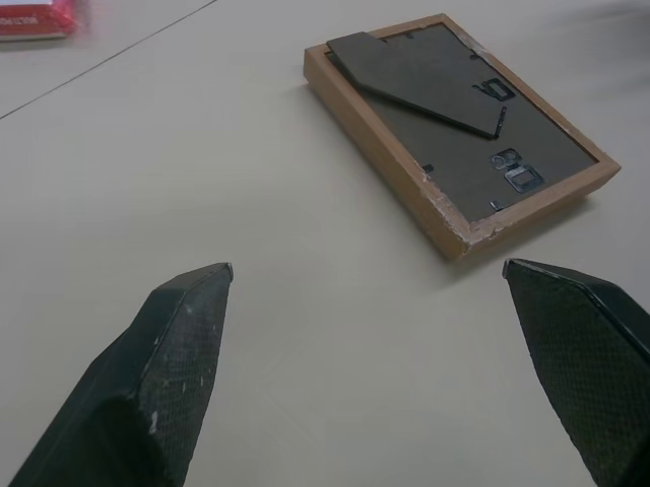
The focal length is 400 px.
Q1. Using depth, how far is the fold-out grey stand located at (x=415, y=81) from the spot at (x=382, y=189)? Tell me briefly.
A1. ~7.6 centimetres

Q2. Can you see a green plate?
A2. no

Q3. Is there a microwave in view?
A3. no

